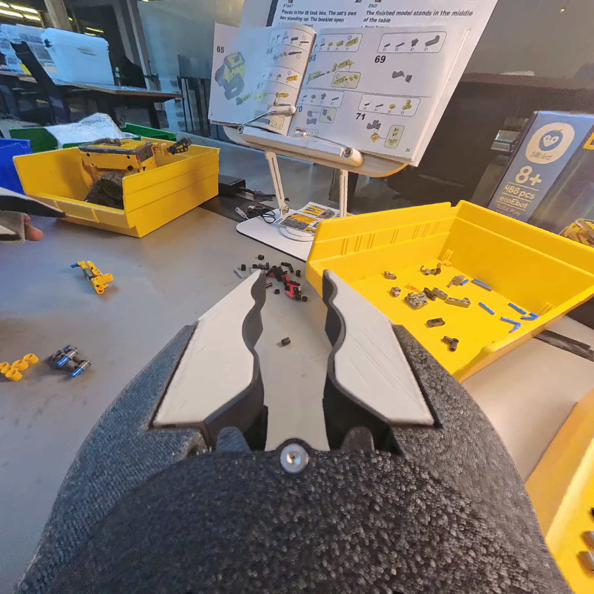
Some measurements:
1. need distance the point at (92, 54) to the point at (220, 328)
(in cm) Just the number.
463.9
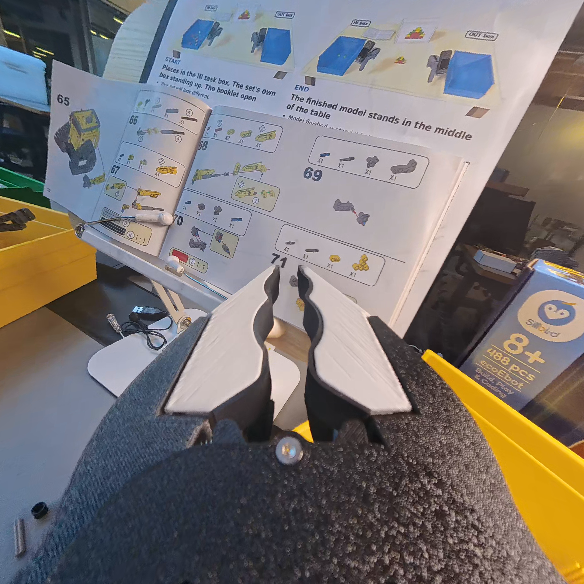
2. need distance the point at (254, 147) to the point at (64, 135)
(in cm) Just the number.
21.4
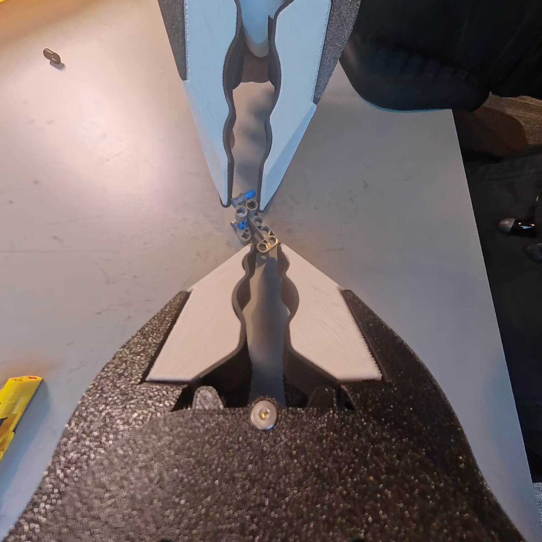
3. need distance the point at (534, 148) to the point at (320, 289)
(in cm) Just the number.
29.6
